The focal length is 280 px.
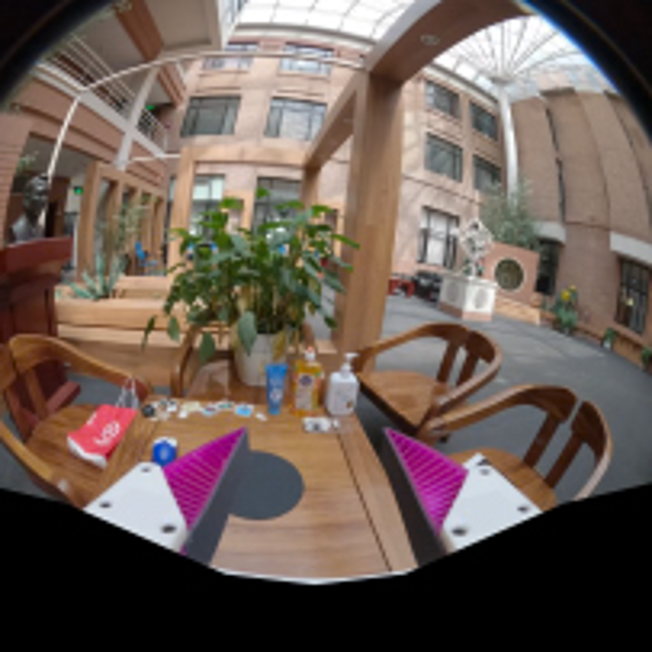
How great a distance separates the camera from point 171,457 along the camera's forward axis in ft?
1.718

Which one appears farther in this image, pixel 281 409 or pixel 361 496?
pixel 281 409

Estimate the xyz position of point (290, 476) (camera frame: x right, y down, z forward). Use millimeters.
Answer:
(-78, 342, 569)

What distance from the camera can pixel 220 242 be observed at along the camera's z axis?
1.032 m

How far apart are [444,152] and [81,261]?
9871mm

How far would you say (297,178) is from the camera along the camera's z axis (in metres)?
6.965

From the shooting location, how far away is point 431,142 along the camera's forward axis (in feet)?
21.843

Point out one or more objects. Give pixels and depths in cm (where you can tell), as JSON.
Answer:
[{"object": "potted plant", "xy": [261, 277]}, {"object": "wooden table", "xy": [335, 502], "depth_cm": 51.2}, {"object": "dark grey round mouse mat", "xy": [268, 480], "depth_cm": 54.8}]

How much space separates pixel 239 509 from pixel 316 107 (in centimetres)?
867.9

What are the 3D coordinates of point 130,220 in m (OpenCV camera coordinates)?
(-4.088, -2.262, 4.516)

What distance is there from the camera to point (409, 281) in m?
7.057

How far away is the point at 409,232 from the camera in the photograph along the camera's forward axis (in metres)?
7.529

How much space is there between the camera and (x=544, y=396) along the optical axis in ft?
2.837

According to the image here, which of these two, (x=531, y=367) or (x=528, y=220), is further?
(x=528, y=220)

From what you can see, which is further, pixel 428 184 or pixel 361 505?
pixel 428 184

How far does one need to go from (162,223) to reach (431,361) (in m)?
7.829

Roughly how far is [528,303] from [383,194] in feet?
26.324

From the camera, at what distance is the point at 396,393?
1.375 meters
